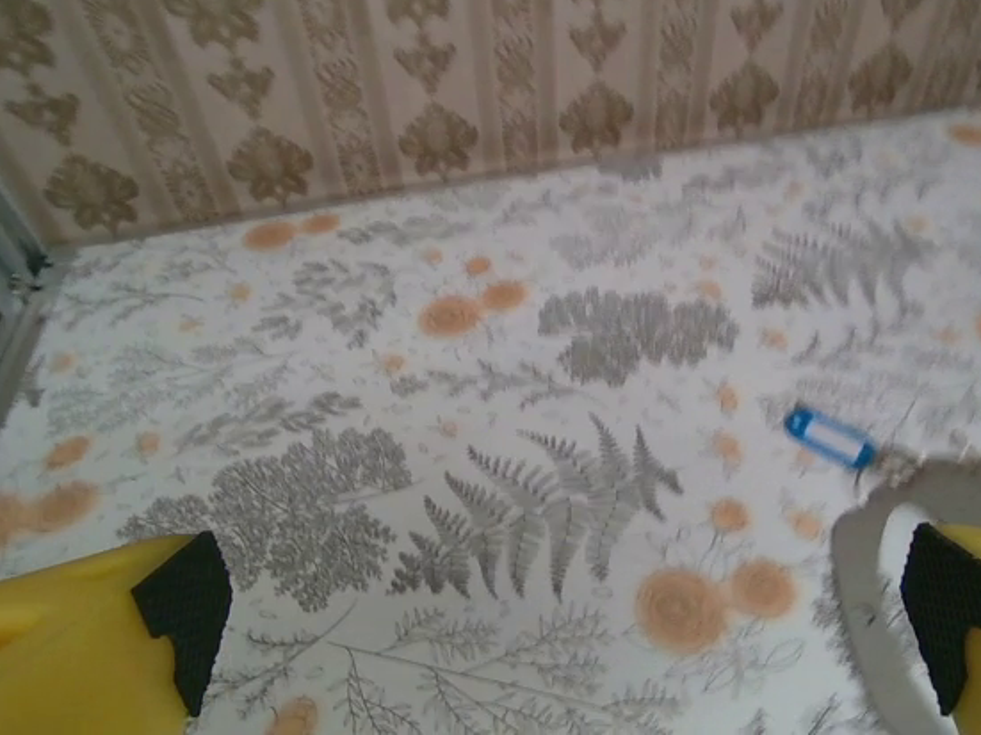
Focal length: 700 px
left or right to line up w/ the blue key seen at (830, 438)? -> I'm going with right.
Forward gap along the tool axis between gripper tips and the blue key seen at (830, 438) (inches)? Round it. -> About 10 in along the axis.
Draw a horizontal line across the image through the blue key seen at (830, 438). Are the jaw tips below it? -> Yes.
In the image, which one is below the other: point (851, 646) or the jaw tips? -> Point (851, 646) appears below the jaw tips in the image.
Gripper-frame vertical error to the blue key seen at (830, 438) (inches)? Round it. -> You'd move 6 in down.
